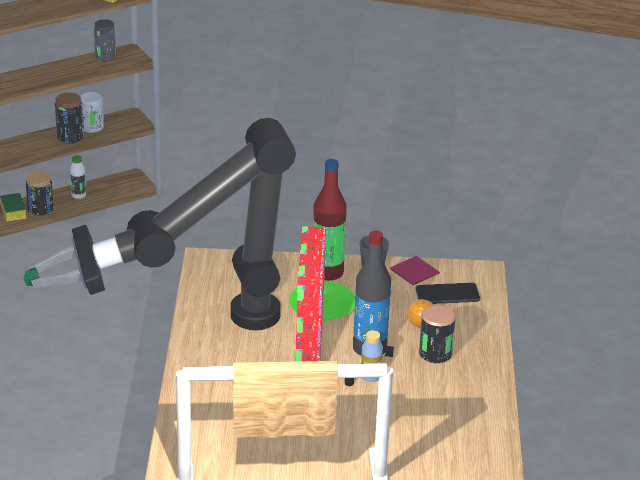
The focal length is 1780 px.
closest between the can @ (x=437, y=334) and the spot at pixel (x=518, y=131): The can @ (x=437, y=334).
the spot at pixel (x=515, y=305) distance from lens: 5.30 m.
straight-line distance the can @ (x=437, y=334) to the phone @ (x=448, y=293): 0.27 m.
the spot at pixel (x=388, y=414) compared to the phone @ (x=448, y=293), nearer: The spot at pixel (x=388, y=414).
